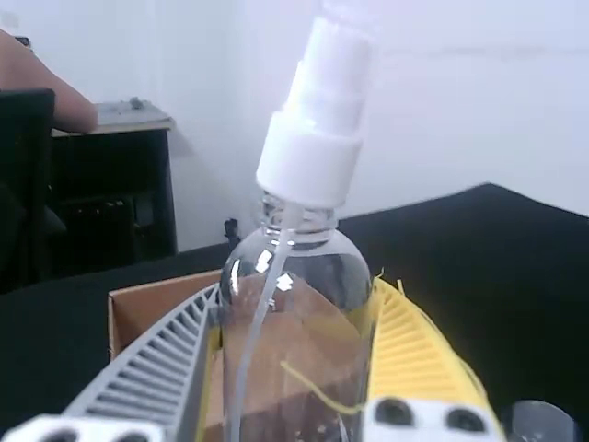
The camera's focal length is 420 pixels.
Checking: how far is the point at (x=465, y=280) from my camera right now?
45.5 cm

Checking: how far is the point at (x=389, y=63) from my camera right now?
88.4 cm

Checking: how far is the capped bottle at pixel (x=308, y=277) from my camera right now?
10.7 cm

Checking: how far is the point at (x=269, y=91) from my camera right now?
136.8 cm

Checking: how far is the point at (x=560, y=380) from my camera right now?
32.0 cm

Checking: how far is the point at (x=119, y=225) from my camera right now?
163.4 cm

